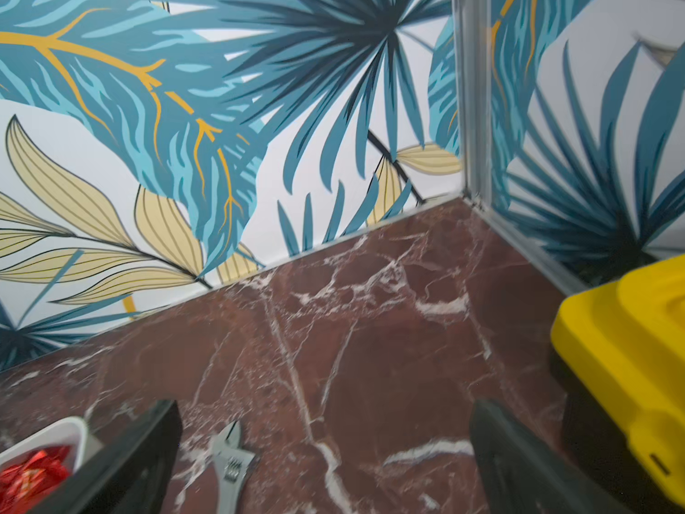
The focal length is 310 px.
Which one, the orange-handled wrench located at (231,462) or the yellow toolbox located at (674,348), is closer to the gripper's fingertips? The yellow toolbox
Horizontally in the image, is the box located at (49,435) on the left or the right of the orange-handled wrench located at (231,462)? Left
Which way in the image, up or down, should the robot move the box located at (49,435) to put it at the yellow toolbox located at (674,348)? Up
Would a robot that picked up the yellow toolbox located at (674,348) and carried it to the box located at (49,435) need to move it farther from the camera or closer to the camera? Farther
